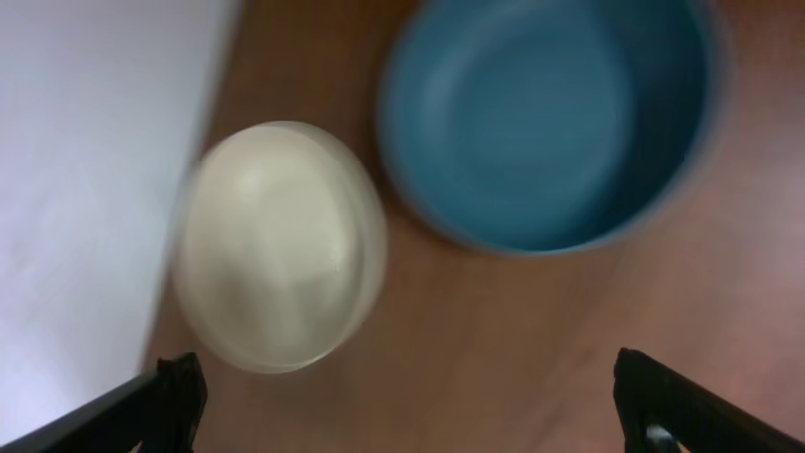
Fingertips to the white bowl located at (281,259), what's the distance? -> about 0.308m
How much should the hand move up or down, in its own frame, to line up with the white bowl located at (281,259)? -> down: 0.118m
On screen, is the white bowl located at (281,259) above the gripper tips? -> yes
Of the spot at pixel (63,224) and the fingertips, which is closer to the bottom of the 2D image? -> the fingertips
